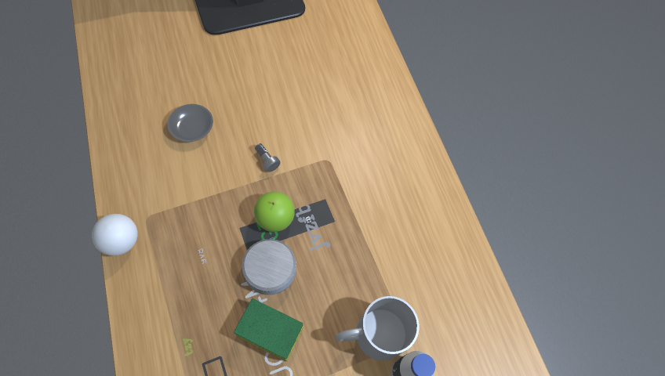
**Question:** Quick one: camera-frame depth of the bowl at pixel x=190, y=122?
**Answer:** Around 90.1 cm.

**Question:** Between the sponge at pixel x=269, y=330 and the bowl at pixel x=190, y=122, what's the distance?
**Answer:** 41.8 cm

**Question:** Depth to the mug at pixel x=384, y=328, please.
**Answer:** Approximately 76.2 cm.

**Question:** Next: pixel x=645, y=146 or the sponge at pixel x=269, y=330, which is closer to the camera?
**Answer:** The sponge at pixel x=269, y=330, by the look of it.

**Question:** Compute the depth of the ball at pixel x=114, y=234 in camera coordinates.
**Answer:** The camera is 73.9 cm from the ball at pixel x=114, y=234.

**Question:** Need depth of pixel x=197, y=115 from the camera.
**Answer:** The depth is 90.7 cm.

